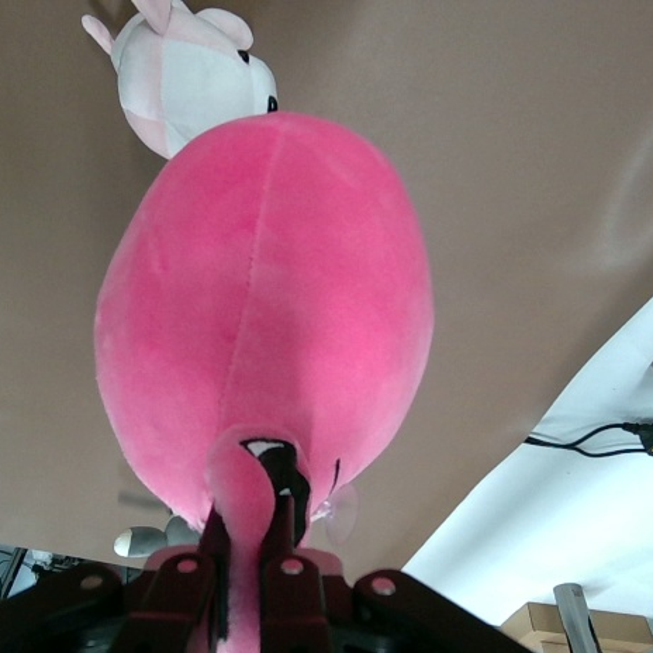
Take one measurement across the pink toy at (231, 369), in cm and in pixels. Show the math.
Physical size: about 10.9 cm
Edge pixels: (100, 293), (378, 454)
Size in pixels = sqrt((378 - 100)^2 + (454 - 293)^2) = 321 px
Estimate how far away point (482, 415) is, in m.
0.820
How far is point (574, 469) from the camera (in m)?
0.933
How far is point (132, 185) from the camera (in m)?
0.577
